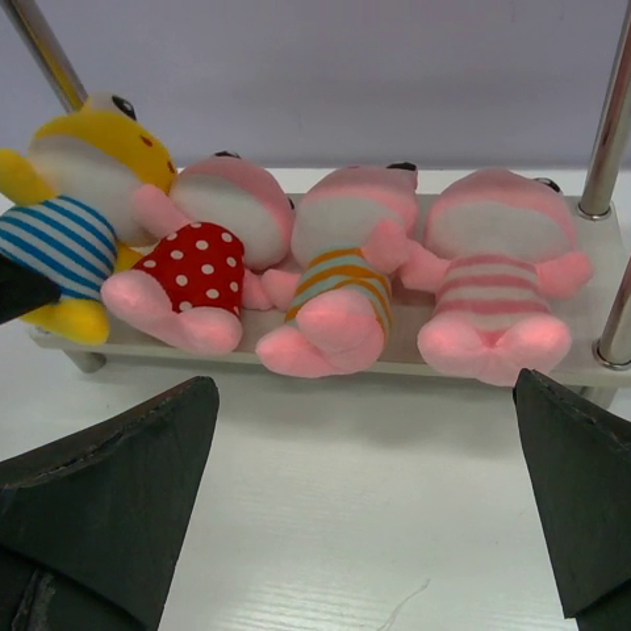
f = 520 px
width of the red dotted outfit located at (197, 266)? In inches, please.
3.0
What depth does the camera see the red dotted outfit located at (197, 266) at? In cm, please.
38.2
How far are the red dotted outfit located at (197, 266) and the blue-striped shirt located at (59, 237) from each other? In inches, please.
3.6
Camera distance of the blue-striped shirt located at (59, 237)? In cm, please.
35.5
